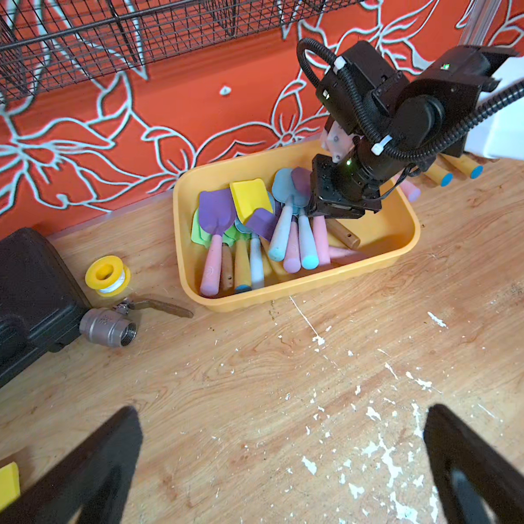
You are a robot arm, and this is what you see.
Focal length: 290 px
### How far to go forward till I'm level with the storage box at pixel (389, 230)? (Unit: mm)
roughly 396 millimeters

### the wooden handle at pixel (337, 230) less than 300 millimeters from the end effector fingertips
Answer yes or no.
no

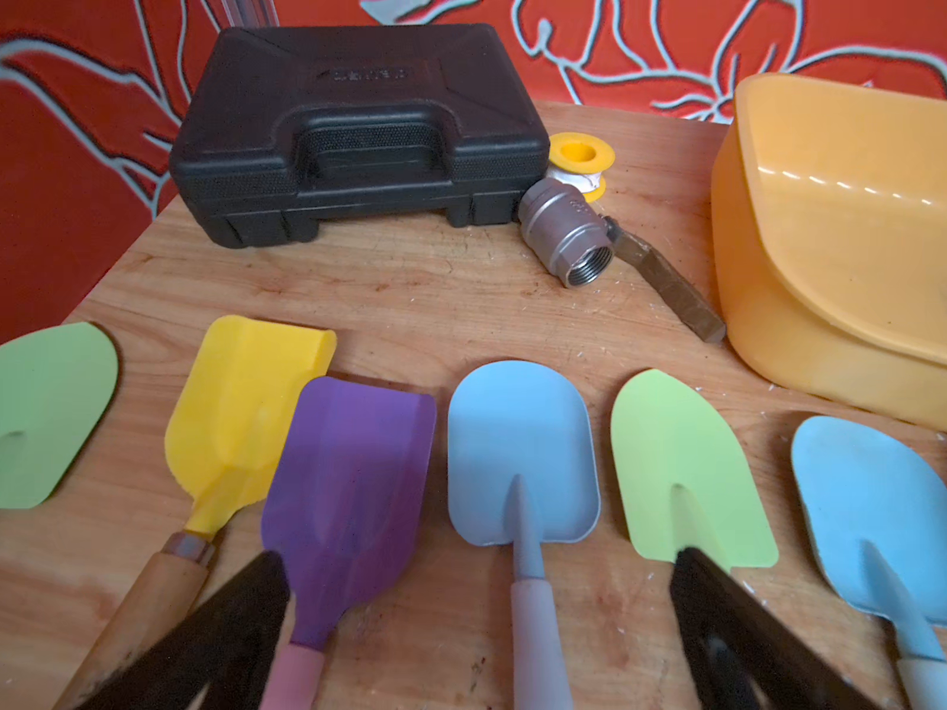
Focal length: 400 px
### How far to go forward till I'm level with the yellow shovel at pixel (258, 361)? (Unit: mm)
roughly 122 millimeters

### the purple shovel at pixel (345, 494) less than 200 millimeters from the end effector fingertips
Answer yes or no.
yes

